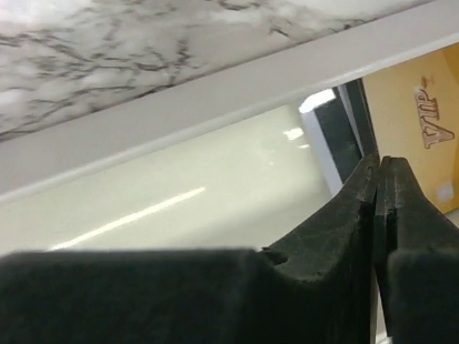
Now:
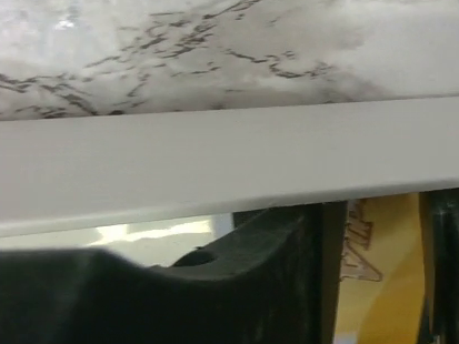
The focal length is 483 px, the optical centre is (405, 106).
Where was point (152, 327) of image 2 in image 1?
on the gripper
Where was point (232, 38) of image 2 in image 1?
out of view
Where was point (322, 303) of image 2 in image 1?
on the gripper
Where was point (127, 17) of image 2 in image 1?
out of view
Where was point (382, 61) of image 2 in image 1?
out of view
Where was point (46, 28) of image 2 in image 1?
out of view
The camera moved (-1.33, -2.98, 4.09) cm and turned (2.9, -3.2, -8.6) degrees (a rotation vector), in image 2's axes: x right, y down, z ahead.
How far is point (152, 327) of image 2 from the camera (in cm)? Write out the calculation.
Same point in image 1: it moves with the camera, so can't triangulate
Depth ~ 3.9 cm
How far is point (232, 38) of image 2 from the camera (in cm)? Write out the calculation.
Same point in image 1: out of view, so can't triangulate
Depth ~ 16.0 cm
